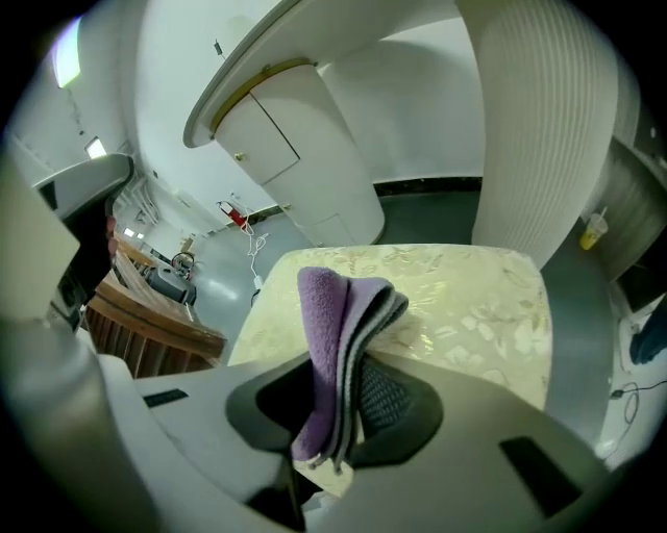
Operator: Estimate the true distance between the surface at column 385, row 334 and the folded cloth located at column 331, row 312. [inches] Answer in a sentence.
Robot: I get 2.5 in.
Operator: the depth at the folded cloth located at column 331, row 312, in inches? Tell me briefly.
Robot: About 3.5 in from the camera.
Operator: Estimate the camera's range to the surface at column 450, row 200. [inches] Answer in a sentence.
Robot: It's about 25.1 in away.
Operator: How far from the camera would you say the cushioned seat located at column 475, row 302 is, in inches? Tell me briefly.
Robot: Depth: 3.5 in.
Operator: depth of the surface at column 385, row 334
[inches] Answer in a sentence.
Robot: The surface at column 385, row 334 sits about 4.8 in away.
Operator: How far away does the surface at column 317, row 259 sit from the point where this was shot, in inches? Answer in a sentence.
Robot: It's roughly 7.7 in from the lens.
Operator: How far apart are the surface at column 350, row 343 and the cushioned seat located at column 475, row 302 in real space, point to point, in inches? Answer in a sentence.
Robot: It comes to 3.7 in.
Operator: Depth reading at the surface at column 280, row 321, in inches? Answer in a sentence.
Robot: I'd estimate 6.6 in.
